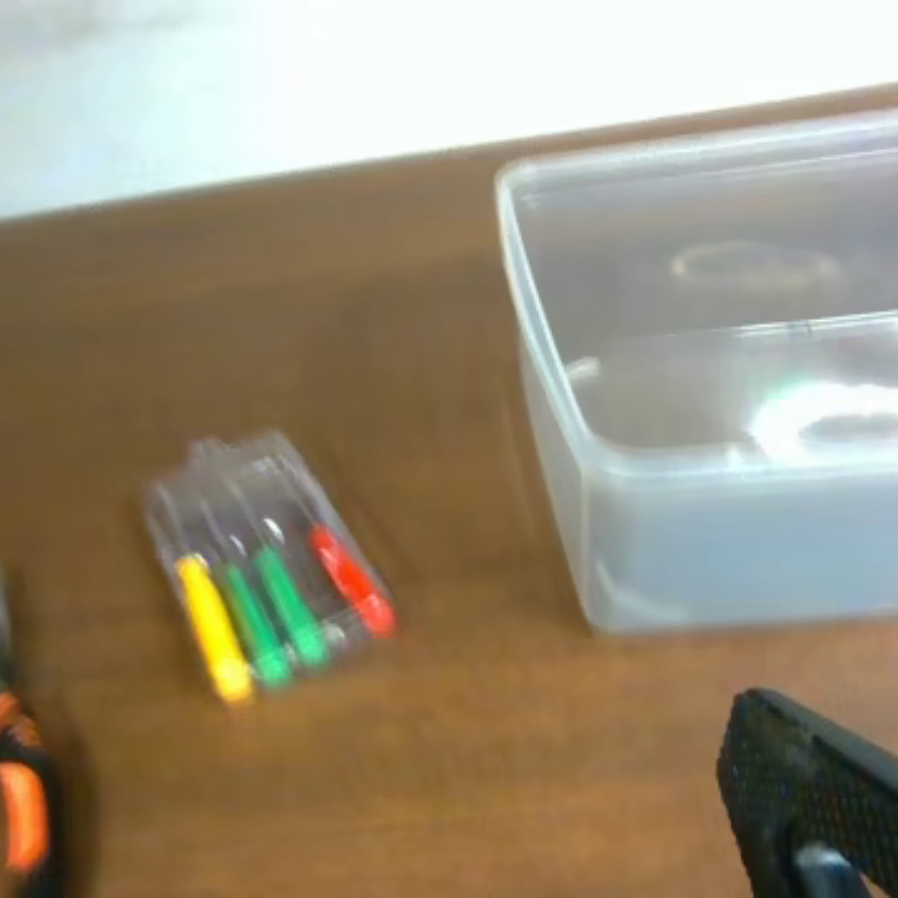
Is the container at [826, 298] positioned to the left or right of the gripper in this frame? Right.
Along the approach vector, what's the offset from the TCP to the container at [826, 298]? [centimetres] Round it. 30 centimeters.
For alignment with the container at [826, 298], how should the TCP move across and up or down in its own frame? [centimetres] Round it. 23 centimeters to the right, 3 centimeters down.
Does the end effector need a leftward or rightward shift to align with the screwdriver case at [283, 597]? Left.
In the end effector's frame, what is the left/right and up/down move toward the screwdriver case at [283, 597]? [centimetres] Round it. 2 centimeters to the left, 12 centimeters down.
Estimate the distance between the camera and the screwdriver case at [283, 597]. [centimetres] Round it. 32 centimeters.
